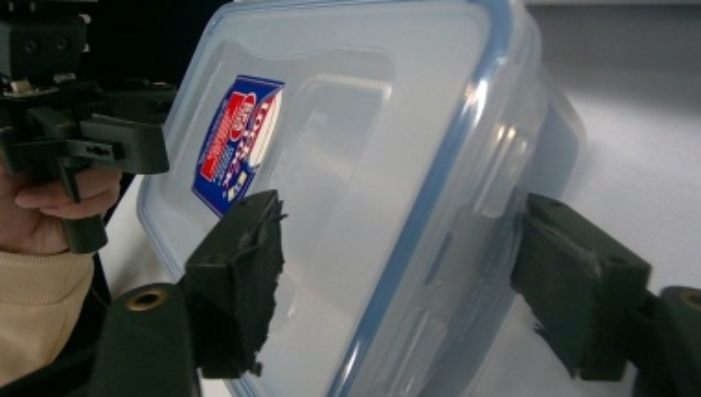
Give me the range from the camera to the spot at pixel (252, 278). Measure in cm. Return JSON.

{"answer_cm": 7.5}

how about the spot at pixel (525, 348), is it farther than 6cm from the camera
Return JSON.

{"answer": true}

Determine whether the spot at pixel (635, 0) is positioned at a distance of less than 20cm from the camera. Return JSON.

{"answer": true}

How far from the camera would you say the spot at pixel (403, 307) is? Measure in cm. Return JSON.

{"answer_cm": 8.9}

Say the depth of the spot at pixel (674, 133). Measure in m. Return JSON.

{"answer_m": 0.117}

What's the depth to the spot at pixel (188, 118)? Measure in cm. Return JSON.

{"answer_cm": 21.1}

